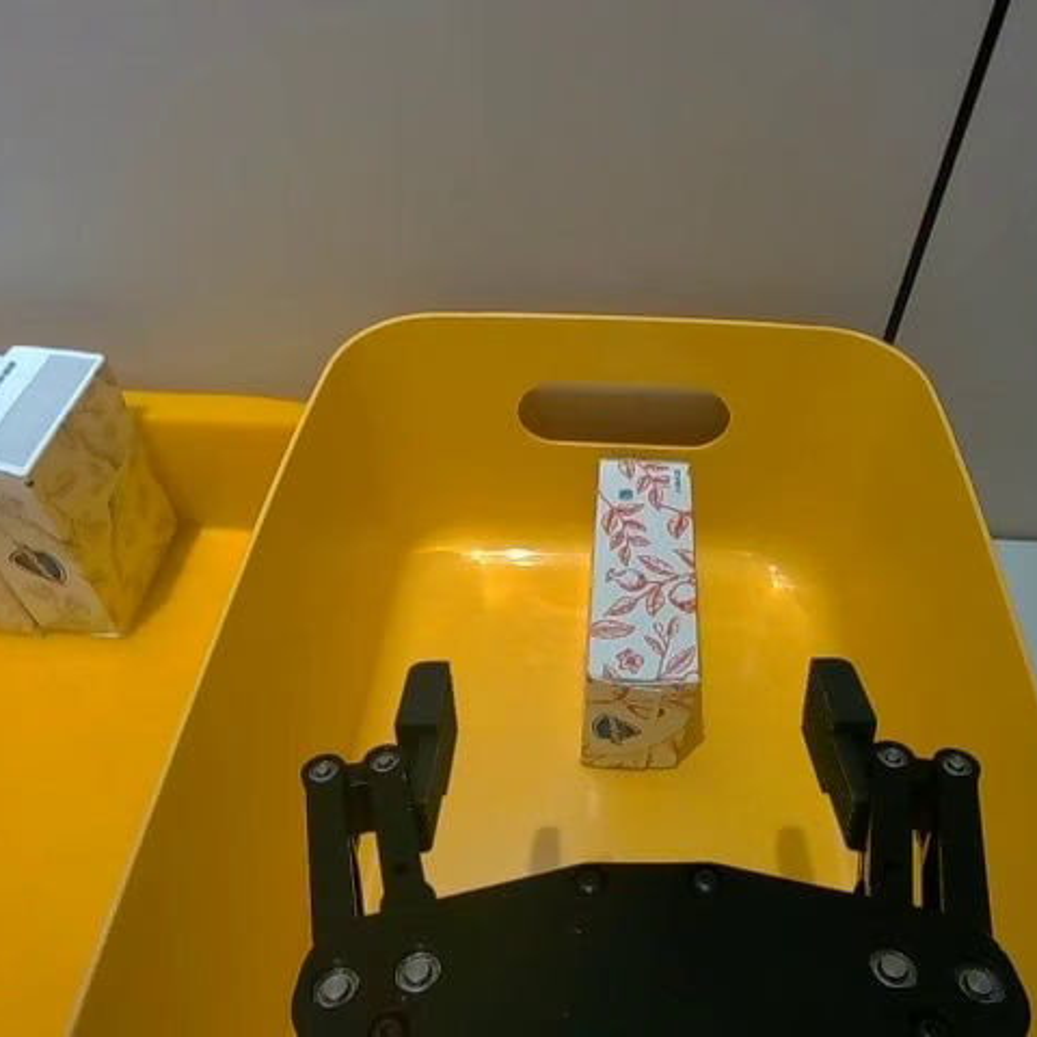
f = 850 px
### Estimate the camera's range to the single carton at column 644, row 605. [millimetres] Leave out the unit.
284

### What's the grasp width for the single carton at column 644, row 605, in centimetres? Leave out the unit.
3.6

